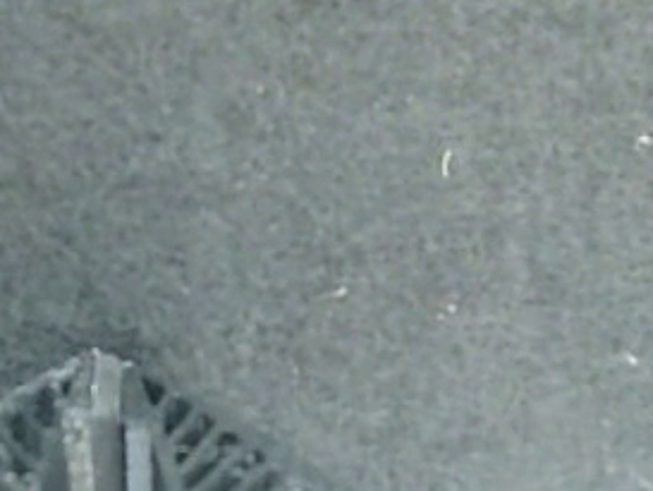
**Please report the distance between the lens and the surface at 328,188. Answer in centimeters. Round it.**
~12 cm

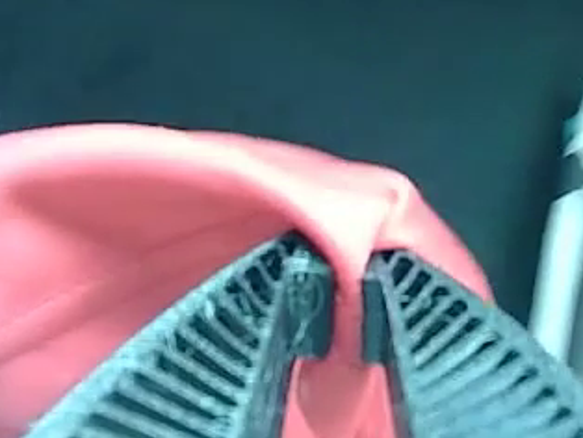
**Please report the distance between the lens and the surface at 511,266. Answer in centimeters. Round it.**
~36 cm

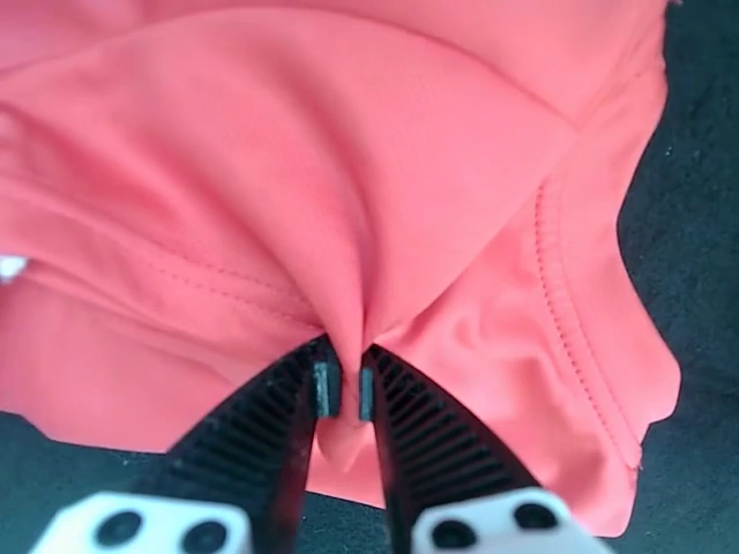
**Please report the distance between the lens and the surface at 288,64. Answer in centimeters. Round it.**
~13 cm

